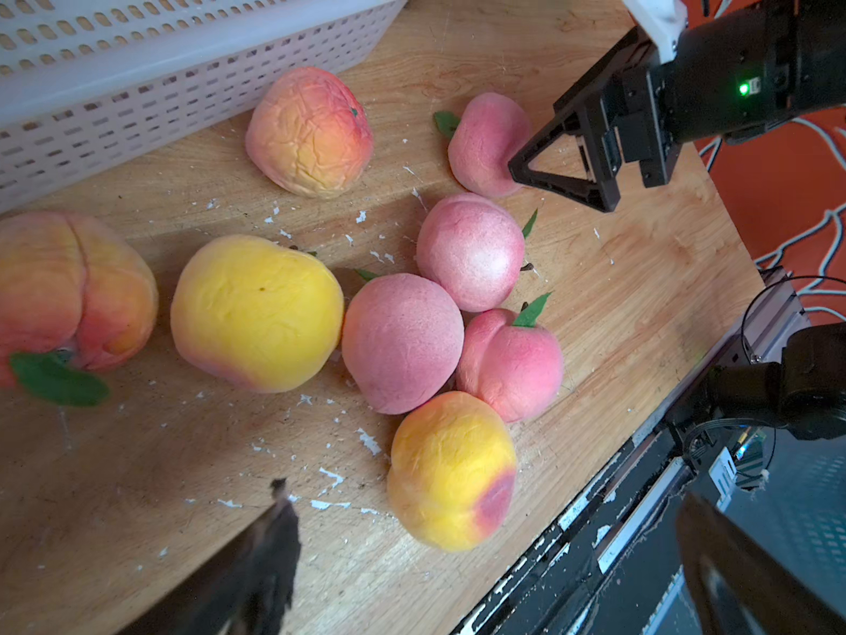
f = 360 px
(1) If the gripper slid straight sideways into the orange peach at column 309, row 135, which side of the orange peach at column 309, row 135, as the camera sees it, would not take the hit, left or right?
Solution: left
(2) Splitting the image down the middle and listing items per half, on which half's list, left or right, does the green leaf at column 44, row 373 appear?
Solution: left
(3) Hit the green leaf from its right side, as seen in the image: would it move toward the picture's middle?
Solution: no
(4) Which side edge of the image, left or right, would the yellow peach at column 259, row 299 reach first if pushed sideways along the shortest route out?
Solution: left
